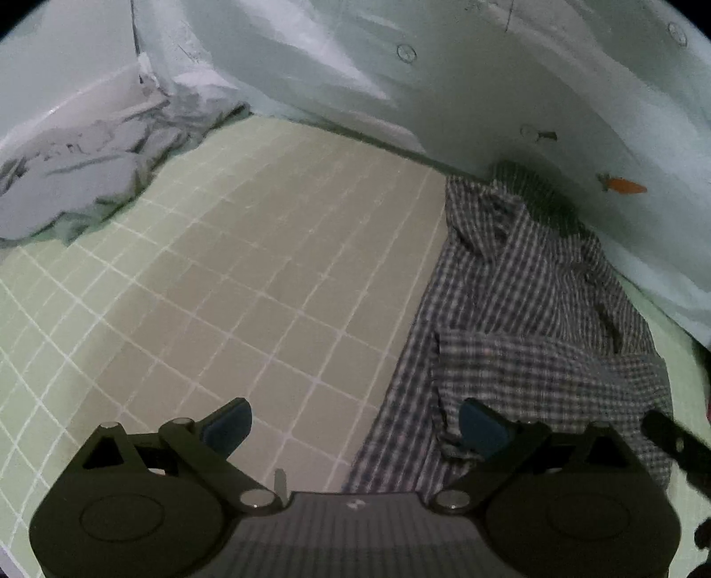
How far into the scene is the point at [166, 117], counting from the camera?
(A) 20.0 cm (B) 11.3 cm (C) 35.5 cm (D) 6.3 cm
(C) 35.5 cm
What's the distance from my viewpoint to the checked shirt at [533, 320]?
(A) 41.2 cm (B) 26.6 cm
(B) 26.6 cm
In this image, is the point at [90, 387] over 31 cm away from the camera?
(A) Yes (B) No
(B) No
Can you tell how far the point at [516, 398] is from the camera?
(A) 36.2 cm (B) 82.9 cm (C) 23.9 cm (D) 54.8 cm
(C) 23.9 cm
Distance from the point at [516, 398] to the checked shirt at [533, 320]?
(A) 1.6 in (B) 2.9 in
(B) 2.9 in
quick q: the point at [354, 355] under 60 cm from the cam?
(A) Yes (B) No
(A) Yes
